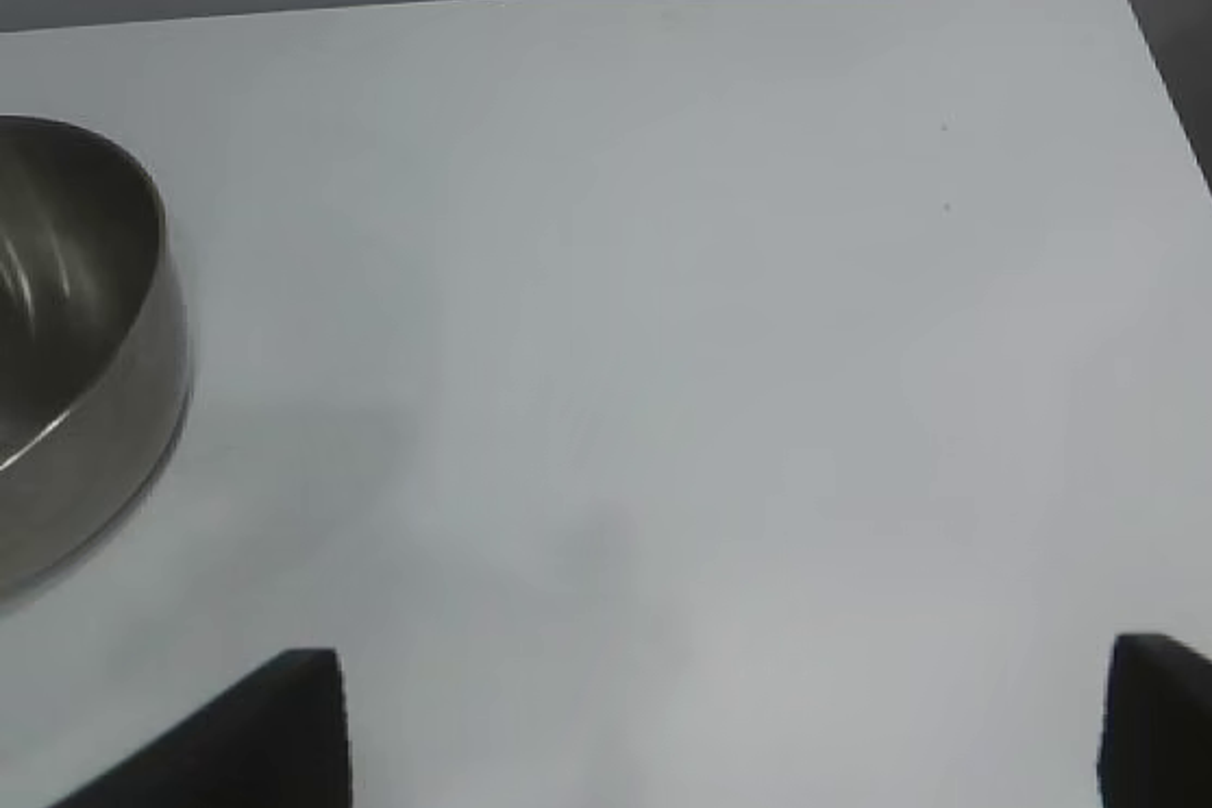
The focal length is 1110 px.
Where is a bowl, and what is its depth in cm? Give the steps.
Location: (79, 325)
Endpoints: (94, 136), (94, 534)
Apparent size = 534 - 136 = 398 px
Actual size ≈ 14.6 cm
Distance from the camera = focal length * actual size / apparent size = 1110 * 14.6 / 398 = 40.7 cm
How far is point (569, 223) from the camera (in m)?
0.49
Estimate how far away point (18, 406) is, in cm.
42.8
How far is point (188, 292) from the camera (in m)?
0.47
